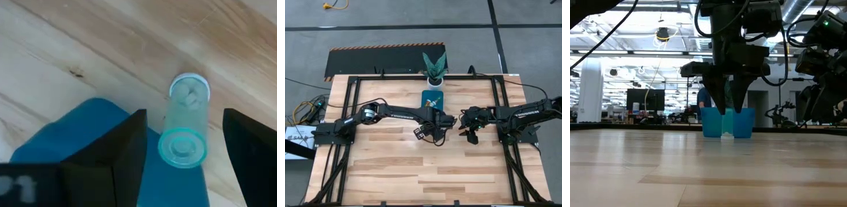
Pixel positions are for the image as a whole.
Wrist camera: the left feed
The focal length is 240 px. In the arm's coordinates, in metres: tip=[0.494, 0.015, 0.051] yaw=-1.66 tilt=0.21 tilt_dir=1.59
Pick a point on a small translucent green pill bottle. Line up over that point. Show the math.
Small translucent green pill bottle: pixel (182, 124)
Going straight down, the gripper lands at: (188, 118)
Gap right in the image ≈ -0.003 m
Gap up in the image ≈ -0.002 m
Image right, in the arm's axes = (cos(yaw), sin(yaw)) = (cos(-1.66), sin(-1.66)) = (-0.089, -0.996)
Image up, in the arm's axes = (-sin(yaw), cos(yaw)) = (0.996, -0.089)
Move = gap right × image right + gap up × image up = -0.003 × (-0.089, -0.996) + (-0.002) × (0.996, -0.089) = (-0.002, 0.003) m
Target = tip + move = (0.494, 0.015) + (-0.002, 0.003) = (0.492, 0.018) m
Distance to move = √((-0.002)² + 0.003²) = 0.004 m
Lined up before the move (within 0.02 m)? 0.004 < 0.02, so yes
